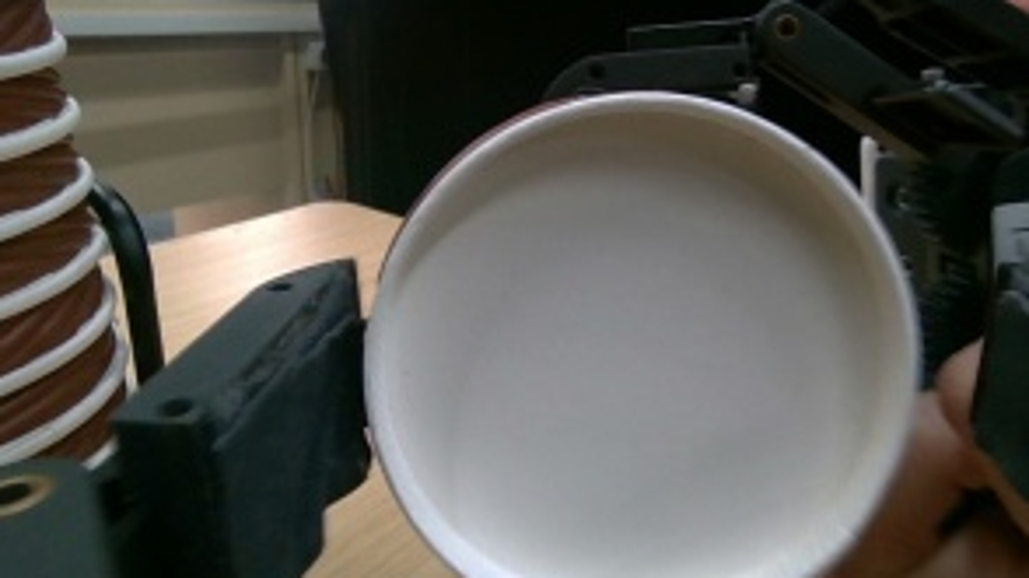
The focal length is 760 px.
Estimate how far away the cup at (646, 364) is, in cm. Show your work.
Physical size ≈ 6.3 cm
Endpoints: (365, 364), (915, 364)
Apparent size = 915 − 365 = 550 px
Depth = focal length × physical size ÷ apparent size = 760 × 6.3 ÷ 550 = 8.7 cm
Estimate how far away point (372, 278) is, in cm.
47.5
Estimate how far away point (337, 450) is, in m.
0.089
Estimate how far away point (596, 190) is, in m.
0.092
